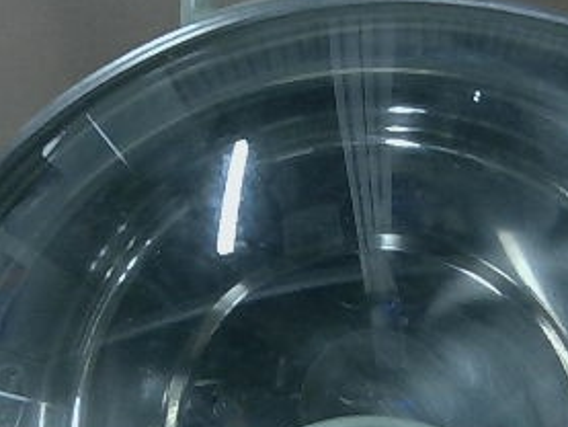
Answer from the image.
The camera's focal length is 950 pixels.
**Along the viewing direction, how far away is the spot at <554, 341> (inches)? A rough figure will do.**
10 in

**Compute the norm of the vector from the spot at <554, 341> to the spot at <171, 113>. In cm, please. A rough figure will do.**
12 cm

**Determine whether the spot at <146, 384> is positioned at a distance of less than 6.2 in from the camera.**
No

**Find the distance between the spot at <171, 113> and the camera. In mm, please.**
223 mm

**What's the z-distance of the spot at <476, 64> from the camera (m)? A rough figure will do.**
0.21 m

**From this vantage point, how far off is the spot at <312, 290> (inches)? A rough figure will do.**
11 in

